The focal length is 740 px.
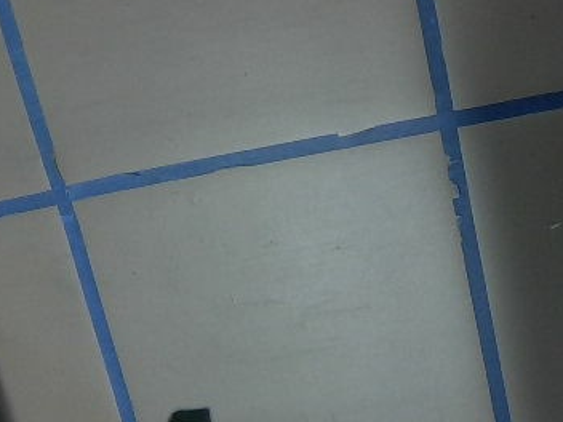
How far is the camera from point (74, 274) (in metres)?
0.498

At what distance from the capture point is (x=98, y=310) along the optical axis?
50.2 centimetres

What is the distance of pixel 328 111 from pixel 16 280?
0.234 metres

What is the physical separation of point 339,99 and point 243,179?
7.7 cm

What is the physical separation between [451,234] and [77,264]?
238 mm

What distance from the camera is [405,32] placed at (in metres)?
0.409

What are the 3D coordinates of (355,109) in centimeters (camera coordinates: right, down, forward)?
(4.3, -5.9, 42.9)

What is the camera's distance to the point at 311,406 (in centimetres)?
49.0

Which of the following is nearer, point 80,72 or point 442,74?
point 442,74

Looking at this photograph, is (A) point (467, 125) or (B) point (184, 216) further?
(B) point (184, 216)

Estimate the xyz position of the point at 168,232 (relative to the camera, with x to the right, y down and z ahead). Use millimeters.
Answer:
(-69, 13, 476)

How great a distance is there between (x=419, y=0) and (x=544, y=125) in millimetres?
101

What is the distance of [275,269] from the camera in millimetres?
468

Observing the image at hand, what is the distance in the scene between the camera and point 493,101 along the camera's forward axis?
16.16 inches

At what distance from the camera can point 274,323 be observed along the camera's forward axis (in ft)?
1.569

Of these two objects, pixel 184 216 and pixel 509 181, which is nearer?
pixel 509 181

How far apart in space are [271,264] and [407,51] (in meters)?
0.155

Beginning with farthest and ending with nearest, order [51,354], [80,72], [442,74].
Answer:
[51,354] → [80,72] → [442,74]

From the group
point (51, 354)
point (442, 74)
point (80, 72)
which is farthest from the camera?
point (51, 354)

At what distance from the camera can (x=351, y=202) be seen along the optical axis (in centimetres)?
44.5

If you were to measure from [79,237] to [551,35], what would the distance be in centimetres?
31.3

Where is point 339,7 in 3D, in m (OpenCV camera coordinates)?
(0.033, -0.116, 0.413)

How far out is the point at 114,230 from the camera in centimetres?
48.3
